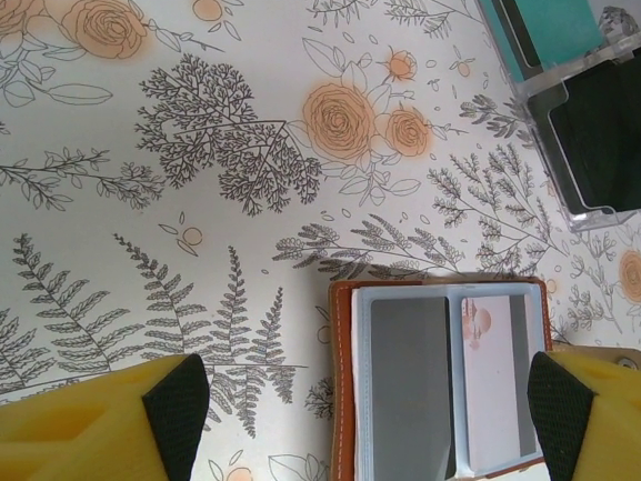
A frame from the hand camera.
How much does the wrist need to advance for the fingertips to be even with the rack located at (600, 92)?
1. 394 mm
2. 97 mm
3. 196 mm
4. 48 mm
3

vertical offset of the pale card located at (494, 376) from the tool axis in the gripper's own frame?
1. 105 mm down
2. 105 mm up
1

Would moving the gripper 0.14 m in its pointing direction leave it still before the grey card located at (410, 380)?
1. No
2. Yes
1

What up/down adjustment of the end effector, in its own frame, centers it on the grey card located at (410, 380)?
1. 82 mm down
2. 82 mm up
1

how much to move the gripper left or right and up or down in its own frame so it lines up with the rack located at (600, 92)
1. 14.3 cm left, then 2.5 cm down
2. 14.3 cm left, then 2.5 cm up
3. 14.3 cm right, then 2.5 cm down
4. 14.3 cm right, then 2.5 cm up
4

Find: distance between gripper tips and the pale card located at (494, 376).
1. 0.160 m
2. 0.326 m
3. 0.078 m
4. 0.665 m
1

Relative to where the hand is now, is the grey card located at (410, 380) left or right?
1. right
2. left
1

